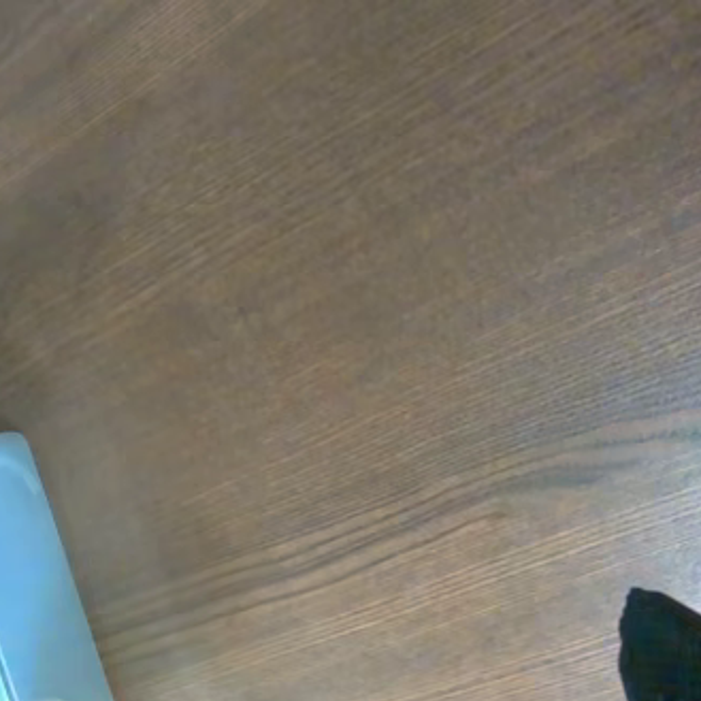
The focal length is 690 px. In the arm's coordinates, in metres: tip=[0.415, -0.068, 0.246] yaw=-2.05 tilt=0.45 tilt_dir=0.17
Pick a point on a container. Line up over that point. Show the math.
Container: pixel (33, 674)
Going straight down, the gripper lands at: (406, 417)
Gap right in the picture ≈ -0.171 m
Gap up in the picture ≈ -0.126 m
Picture right, in the arm's axes = (cos(yaw), sin(yaw)) = (cos(-2.05), sin(-2.05)) = (-0.461, -0.887)
Picture up, in the arm's axes = (-sin(yaw), cos(yaw)) = (0.887, -0.461)
Move = gap right · picture right + gap up · picture up = -0.171 · (-0.461, -0.887) + (-0.126) · (0.887, -0.461) = (-0.033, 0.210) m
Target = tip + move = (0.415, -0.068) + (-0.033, 0.210) = (0.382, 0.142) m
Length of the move = √((-0.033)² + 0.210²) = 0.213 m
Lined up to begin with (within 0.02 m)? 0.213 ≥ 0.02, so no
